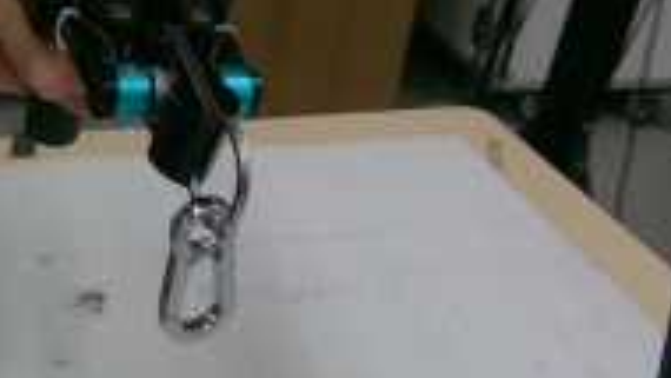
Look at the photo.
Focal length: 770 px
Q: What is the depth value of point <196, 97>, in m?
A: 0.208
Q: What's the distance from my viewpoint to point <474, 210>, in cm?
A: 59.9
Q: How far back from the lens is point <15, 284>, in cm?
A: 45.0
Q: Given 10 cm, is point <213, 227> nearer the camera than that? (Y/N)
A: N.
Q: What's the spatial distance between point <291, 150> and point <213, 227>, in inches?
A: 18.0
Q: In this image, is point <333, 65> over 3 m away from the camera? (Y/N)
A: N.
